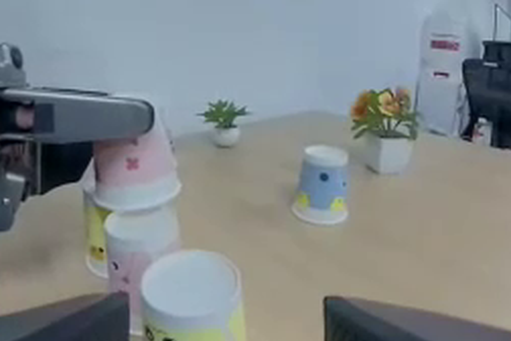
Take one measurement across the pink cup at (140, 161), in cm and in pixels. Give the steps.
True size ≈ 5.9 cm
Edge pixels: (95, 176), (173, 152)
Size in the image = √((173 − 95)² + (176 − 152)²) = 82 px
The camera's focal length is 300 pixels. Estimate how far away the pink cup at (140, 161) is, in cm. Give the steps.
Depth = focal length × true size / size in the image = 300 × 5.9 / 82 = 21.6 cm
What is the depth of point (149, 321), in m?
0.139
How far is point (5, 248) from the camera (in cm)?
30.2
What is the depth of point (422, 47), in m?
1.884
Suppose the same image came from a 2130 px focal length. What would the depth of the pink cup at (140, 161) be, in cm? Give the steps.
Depth = focal length × true size / size in the image = 2130 × 5.9 / 82 = 153.3 cm
